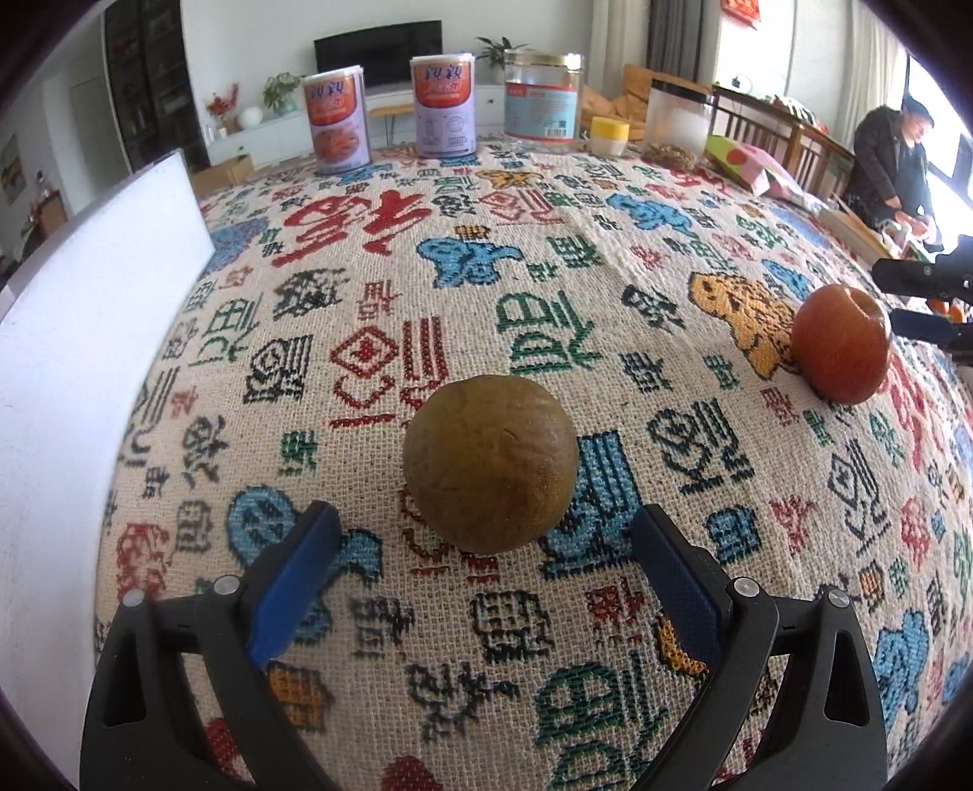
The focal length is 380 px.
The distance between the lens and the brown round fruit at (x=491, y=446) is 8 centimeters.
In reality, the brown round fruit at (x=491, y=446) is 4 centimeters wide.
